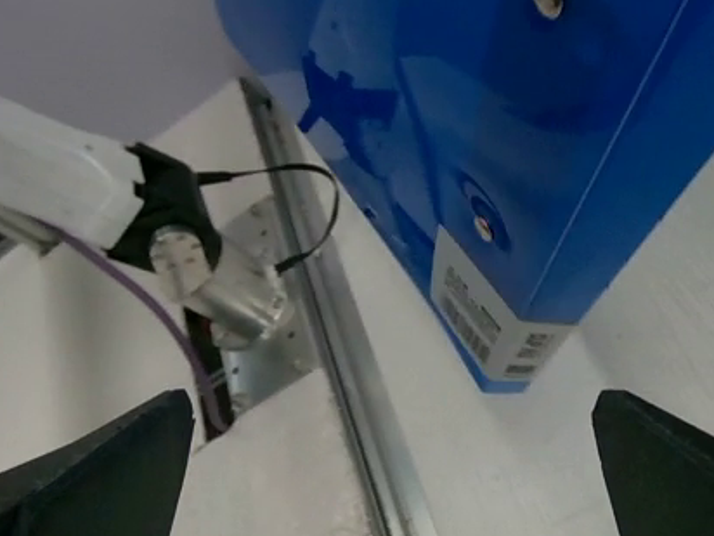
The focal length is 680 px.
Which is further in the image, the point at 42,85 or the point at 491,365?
the point at 42,85

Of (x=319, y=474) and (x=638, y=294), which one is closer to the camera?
(x=638, y=294)

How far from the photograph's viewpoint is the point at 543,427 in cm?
42.2

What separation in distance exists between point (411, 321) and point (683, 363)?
197 millimetres

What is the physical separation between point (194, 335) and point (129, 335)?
97mm

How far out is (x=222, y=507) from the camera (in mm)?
524

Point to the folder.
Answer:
[529,71]

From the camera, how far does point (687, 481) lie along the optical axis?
98 millimetres

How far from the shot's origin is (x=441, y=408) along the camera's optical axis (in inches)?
18.40

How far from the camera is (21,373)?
751 mm

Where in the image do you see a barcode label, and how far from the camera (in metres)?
(496,325), 0.232 metres

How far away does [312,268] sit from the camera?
1.954ft

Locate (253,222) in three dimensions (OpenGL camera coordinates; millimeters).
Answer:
(-96, 42, -655)

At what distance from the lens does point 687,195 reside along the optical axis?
441 mm

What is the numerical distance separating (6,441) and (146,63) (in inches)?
16.46

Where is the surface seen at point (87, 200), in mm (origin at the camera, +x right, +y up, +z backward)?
(-169, 42, -441)

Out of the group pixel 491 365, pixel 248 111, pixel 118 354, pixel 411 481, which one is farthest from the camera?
pixel 248 111

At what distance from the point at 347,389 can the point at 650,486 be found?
0.412 metres

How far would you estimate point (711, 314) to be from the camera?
0.397 metres
